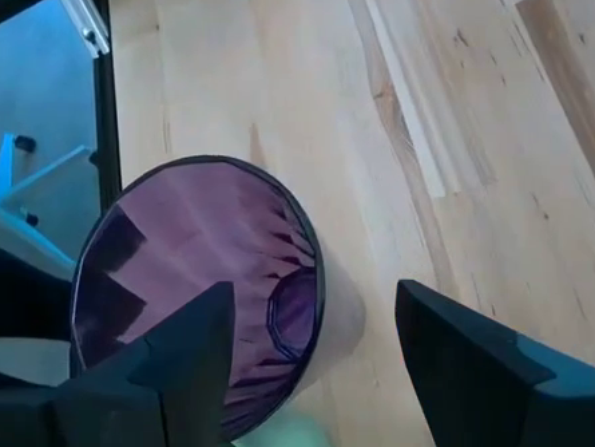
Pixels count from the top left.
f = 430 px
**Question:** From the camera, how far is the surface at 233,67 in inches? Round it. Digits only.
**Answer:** 14

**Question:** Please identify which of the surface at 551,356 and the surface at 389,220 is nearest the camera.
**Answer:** surface at 551,356

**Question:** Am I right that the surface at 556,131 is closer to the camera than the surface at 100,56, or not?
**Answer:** Yes.

